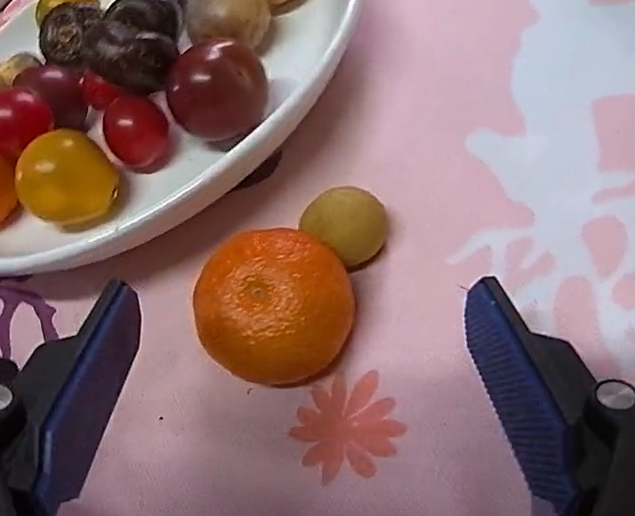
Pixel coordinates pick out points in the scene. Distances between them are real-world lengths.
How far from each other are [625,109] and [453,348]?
10.6 cm

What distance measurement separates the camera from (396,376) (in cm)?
15.4

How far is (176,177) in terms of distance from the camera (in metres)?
0.211

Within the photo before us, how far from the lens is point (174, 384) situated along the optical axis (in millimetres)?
172

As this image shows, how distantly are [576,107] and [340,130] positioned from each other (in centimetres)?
9.1

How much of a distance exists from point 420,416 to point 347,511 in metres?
0.033

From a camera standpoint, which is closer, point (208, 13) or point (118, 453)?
point (118, 453)

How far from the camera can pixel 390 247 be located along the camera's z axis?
6.92 inches

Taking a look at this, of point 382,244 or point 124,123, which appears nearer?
point 382,244

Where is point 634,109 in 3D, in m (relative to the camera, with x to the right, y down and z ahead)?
(0.114, -0.048, 0.167)

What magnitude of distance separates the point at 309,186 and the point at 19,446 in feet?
0.475

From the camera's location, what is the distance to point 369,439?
0.147 meters

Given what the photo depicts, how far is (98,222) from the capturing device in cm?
20.7

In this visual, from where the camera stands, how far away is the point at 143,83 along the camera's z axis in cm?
20.0

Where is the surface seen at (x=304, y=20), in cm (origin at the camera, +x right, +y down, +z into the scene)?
(-0.6, -11.2, 24.2)

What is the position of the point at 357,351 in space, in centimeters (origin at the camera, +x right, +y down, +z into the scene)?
(1.2, 2.8, 16.1)

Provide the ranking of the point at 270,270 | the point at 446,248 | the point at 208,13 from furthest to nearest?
the point at 208,13, the point at 446,248, the point at 270,270

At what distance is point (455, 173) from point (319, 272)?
0.217 ft

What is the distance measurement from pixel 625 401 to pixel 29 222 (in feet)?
0.757

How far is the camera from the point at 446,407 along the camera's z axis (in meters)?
0.145

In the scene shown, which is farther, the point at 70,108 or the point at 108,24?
the point at 70,108

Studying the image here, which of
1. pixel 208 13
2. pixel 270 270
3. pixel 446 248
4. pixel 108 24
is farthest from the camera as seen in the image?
pixel 208 13

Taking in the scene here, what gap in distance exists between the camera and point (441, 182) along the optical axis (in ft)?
0.597
